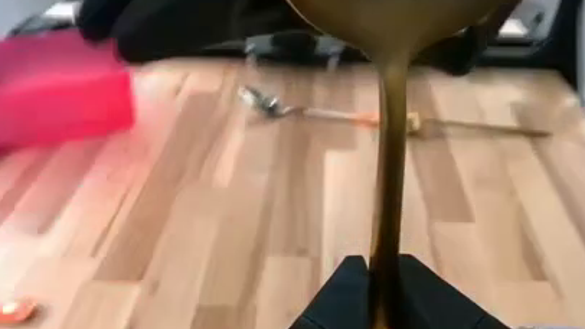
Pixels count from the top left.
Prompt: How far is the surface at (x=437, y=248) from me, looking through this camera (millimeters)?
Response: 367 mm

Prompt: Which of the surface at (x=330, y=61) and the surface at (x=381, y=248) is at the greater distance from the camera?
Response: the surface at (x=330, y=61)

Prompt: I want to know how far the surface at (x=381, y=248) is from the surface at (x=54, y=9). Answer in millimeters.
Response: 817 mm

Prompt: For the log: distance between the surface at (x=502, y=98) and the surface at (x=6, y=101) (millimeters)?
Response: 529 mm

